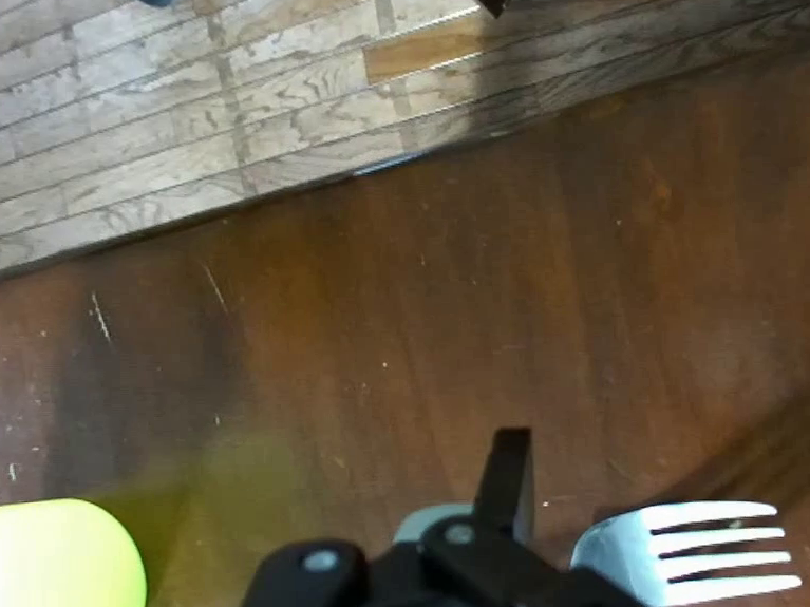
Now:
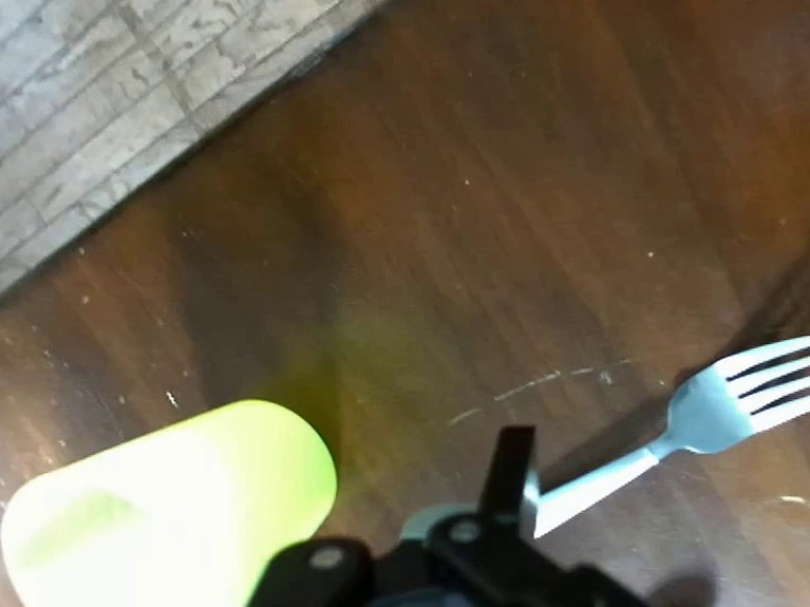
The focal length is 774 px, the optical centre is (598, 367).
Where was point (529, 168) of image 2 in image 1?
[449, 373]
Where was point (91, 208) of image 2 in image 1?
[116, 217]
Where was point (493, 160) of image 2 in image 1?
[416, 353]
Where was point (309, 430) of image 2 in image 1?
[136, 556]
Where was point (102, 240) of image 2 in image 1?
[13, 288]
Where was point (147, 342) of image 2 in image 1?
[12, 403]
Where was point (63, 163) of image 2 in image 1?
[109, 169]
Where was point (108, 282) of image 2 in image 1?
out of view
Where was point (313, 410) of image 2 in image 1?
[147, 536]
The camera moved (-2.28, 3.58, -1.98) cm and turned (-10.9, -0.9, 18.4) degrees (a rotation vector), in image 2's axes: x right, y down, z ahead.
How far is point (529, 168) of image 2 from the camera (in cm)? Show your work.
In image 1: (449, 373)
Lens distortion: small
Corrected for the turn = (449, 373) rotated by (10.9, 0.9, -18.4) degrees = (446, 273)
Parallax in y = 273 - 168 = 105 px
Pixels from centre = 273 - 367 = -94 px
Depth = (focal length · move down - pixels from centre · move ahead) / parallax = (774 · 3.58 - (-94) · (-1.98)) / 105 = (2770.92 - 186.12) / 105 = 2584.8 / 105 = 24.6 cm
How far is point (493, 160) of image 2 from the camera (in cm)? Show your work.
In image 1: (416, 353)
Lens distortion: small
Corrected for the turn = (416, 353) rotated by (10.9, 0.9, -18.4) degrees = (407, 264)
Parallax in y = 264 - 160 = 104 px
Pixels from centre = 264 - 367 = -103 px
Depth = (focal length · move down - pixels from centre · move ahead) / parallax = (774 · 3.58 - (-103) · (-1.98)) / 104 = (2770.92 - 203.94) / 104 = 2566.98 / 104 = 24.7 cm
